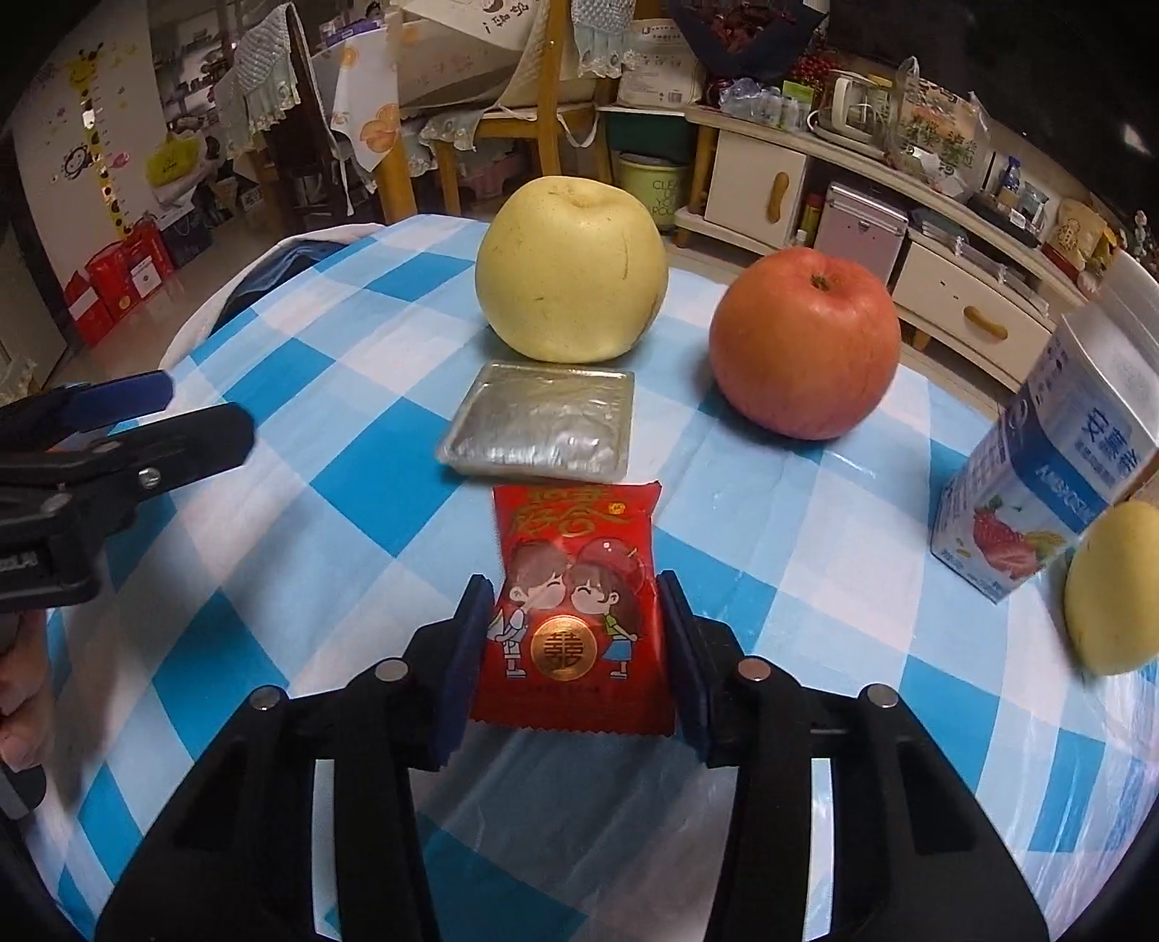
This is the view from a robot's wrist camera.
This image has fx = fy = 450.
With the camera at the origin and axes x right, y down, z forward, what are the coordinates of the red apple in millimeters?
Answer: [75, -43, 125]
